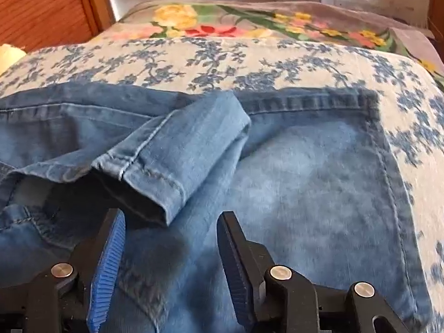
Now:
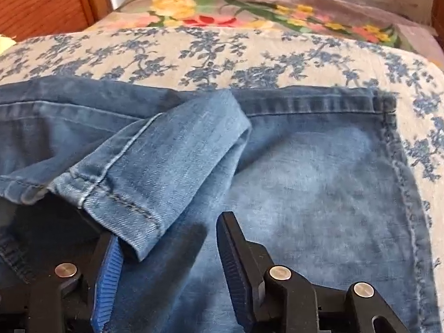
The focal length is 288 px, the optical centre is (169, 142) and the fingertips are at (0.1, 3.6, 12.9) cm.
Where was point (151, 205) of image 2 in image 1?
[175, 177]
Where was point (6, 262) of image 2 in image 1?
[37, 229]
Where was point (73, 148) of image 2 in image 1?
[98, 142]
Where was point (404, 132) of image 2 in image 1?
[387, 125]
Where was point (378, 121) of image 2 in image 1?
[363, 115]
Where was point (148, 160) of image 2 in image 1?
[170, 144]
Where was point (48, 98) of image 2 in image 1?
[73, 101]
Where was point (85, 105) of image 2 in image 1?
[107, 106]
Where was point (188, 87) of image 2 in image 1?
[195, 91]
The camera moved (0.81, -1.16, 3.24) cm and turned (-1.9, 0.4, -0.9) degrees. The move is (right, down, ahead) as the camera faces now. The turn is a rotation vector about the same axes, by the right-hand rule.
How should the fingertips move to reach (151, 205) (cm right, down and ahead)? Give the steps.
Match in image 1: (175, 177)
Lens distortion: small
Corrected for the turn = (175, 177) rotated by (1.9, -0.4, 0.9) degrees = (172, 167)
Parallax in y = 167 − 205 = -38 px
Pixels from centre = 167 − 142 = 25 px
Depth = (focal length × move down − pixels from centre × move ahead) ÷ parallax = (288 × (-1.16) − 25 × 3.24) ÷ (-38) = (-334.08 − 81) ÷ (-38) = -415.08 ÷ (-38) = 10.9 cm
Right of the camera = (x − centre x) × depth ÷ focal length = (151 − 169) × 10.9 ÷ 288 = -0.7 cm
Down from the camera = (y − centre y) × depth ÷ focal length = (205 − 142) × 10.9 ÷ 288 = 2.4 cm
From the fingertips = (right, down, depth) − fingertips = (-0.7, 2.4, 10.9) − (0.1, 3.6, 12.9) = (-0.8, -1.2, -2.0) cm
Between the fingers? maybe
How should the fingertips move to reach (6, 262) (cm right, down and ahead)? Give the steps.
Match in image 1: (37, 229)
Lens distortion: too large to triangulate
Depth ≈ 13.1 cm
Right of the camera ≈ -9.0 cm
Down from the camera ≈ 6.6 cm
From the fingertips = (right, down, depth) − fingertips = (-9.0, 6.6, 13.1) − (0.1, 3.6, 12.9) = (-9.1, 3.0, 0.2) cm
Between the fingers? no
